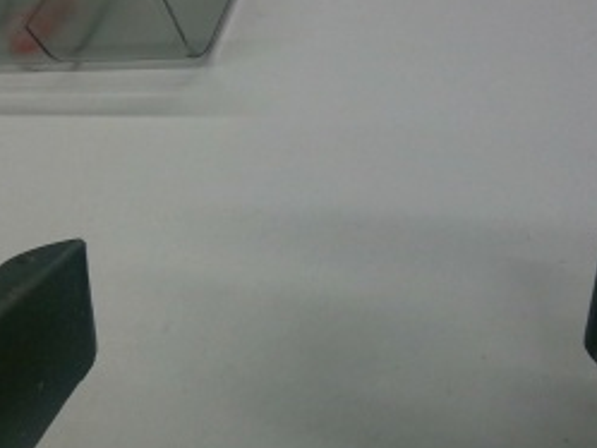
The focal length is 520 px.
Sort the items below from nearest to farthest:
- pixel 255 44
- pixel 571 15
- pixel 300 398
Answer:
pixel 300 398
pixel 571 15
pixel 255 44

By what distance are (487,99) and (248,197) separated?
7.8cm

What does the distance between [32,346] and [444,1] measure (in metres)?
0.172

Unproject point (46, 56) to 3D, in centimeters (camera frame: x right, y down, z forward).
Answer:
(-9.9, -6.6, 20.2)

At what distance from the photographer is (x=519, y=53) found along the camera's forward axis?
0.164 m

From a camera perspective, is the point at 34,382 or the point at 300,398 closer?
the point at 34,382

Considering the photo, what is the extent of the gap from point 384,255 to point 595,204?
0.054 metres

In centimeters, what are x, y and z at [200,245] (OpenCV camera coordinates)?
(-2.9, 0.6, 15.0)

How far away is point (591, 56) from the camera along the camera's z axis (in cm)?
15.7

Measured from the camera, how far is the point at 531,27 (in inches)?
6.65

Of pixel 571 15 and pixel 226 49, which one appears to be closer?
pixel 571 15

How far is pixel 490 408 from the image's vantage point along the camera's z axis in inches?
4.39

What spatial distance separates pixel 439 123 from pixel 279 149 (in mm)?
49

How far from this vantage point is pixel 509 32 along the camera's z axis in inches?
6.68

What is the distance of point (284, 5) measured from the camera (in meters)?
0.203

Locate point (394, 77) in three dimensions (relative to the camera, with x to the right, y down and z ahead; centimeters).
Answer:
(3.1, -4.8, 17.0)

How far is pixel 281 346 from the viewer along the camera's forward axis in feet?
0.423

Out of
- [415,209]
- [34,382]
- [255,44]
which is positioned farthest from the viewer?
[255,44]

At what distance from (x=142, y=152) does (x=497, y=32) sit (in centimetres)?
12.4

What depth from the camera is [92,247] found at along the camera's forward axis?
0.159 metres

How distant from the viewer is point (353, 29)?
0.186 m

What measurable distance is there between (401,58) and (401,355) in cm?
10.1

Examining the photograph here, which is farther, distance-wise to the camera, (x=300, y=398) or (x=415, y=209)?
(x=415, y=209)
